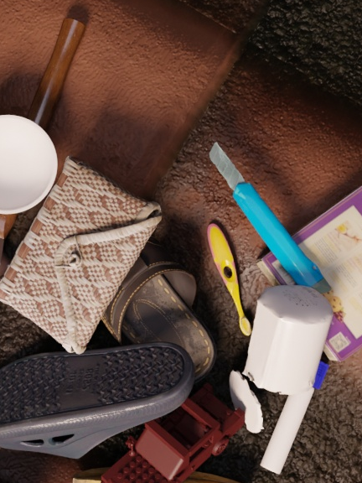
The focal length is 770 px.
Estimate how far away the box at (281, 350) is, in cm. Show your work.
Edges: (304, 285), (252, 433)
True span ≈ 16.9 cm
Span in the image = √((304 - 252)² + (433 - 285)²) = 157 px
Depth = focal length × true span / span in the image = 770 × 16.9 / 157 = 82.9 cm
